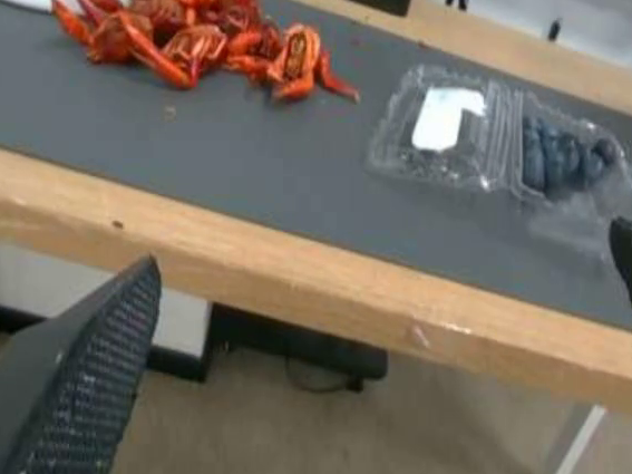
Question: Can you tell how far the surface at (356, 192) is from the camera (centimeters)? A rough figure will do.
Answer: Somewhere near 38 cm.

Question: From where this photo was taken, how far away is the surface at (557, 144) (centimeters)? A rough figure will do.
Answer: 48 cm from the camera.

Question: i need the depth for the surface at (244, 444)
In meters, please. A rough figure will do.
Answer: The depth is 1.17 m.

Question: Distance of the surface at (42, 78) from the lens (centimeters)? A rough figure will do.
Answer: Looks like 38 cm.

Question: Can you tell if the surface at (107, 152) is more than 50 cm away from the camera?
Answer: no

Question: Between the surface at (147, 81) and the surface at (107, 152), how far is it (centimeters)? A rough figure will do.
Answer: Around 9 cm, point to point.

